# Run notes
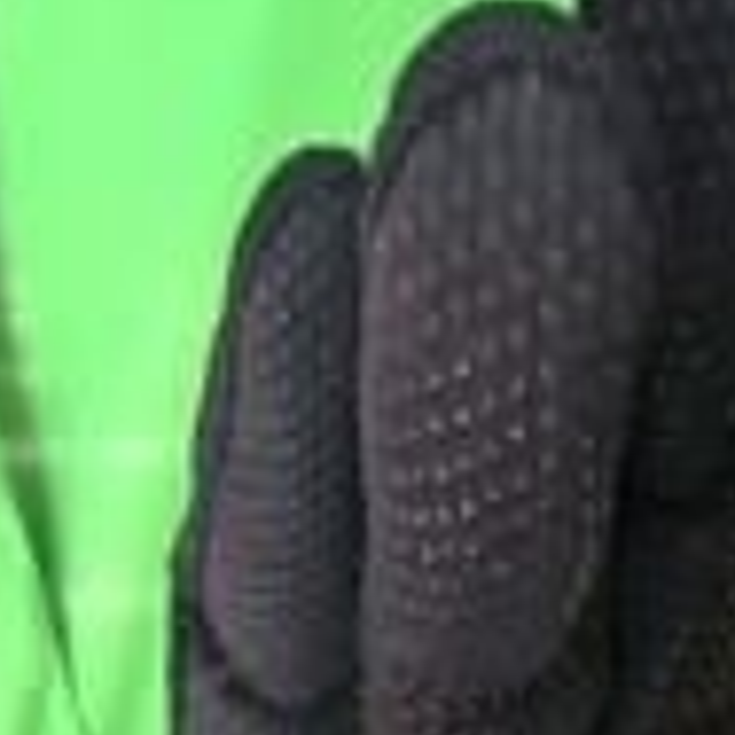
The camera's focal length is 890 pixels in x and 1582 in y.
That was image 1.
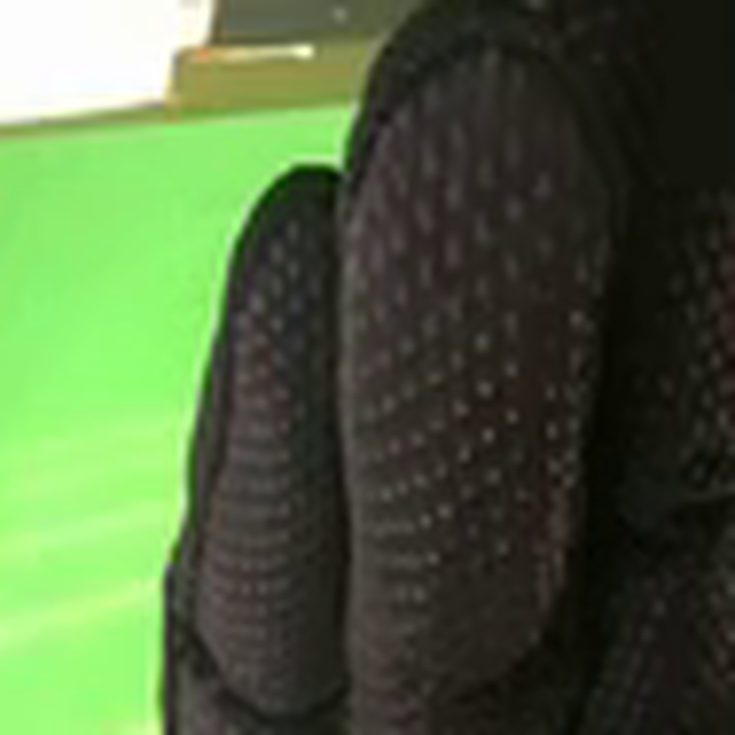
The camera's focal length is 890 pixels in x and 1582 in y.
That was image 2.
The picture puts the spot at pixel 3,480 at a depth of 45.4in.
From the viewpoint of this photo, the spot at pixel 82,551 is 45.7in away.
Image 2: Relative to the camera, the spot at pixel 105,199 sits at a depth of 45.7in.
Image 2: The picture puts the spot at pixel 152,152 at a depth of 45.9in.
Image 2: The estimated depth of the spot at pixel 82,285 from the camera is 45.7in.
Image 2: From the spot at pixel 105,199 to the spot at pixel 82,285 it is 2.5in.
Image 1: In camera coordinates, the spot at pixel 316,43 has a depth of 43.5in.
